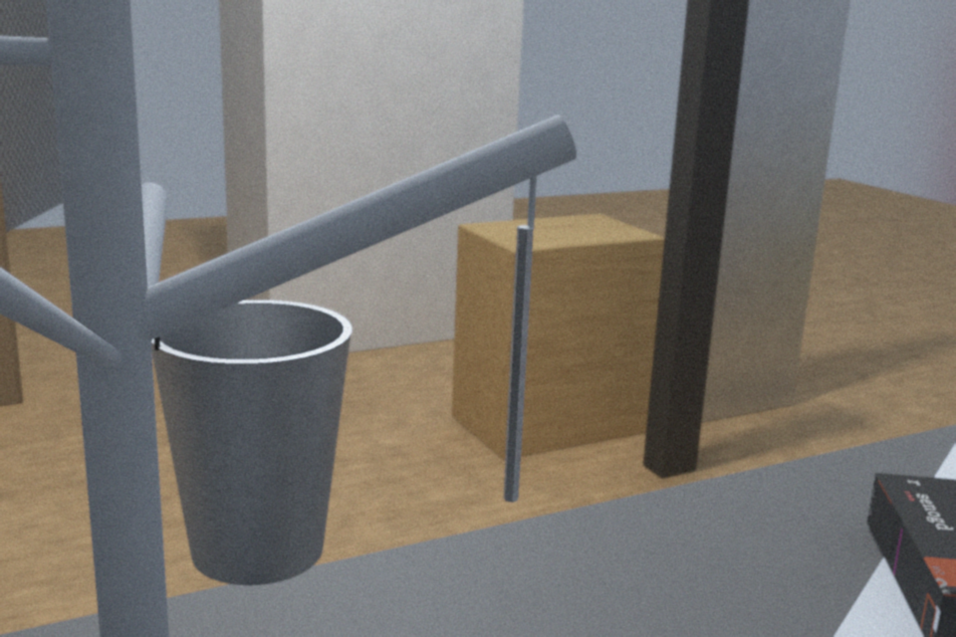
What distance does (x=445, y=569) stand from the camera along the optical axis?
0.49 m

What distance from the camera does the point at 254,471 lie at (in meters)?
0.38

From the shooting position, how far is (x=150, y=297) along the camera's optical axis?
0.24 m

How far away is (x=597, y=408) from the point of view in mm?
2523

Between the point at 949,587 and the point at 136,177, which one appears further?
the point at 949,587

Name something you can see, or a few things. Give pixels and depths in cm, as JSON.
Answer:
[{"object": "cup", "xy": [254, 434], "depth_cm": 37.1}]

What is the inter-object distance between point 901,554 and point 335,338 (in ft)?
0.95

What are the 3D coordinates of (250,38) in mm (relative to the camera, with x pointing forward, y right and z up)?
(2833, -625, 770)

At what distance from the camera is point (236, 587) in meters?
0.47

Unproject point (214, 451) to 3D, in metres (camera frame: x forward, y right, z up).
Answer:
(0.375, -0.096, -0.048)

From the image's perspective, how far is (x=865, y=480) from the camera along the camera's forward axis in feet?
1.99

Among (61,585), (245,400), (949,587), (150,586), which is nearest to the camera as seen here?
(150,586)

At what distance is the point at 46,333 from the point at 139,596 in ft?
0.40

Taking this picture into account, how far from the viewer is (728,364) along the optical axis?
8.791 feet

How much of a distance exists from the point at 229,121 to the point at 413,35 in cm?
65.0

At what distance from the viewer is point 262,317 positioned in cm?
42.9

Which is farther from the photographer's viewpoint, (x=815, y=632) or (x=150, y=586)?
(x=815, y=632)

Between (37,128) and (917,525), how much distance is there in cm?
479.4
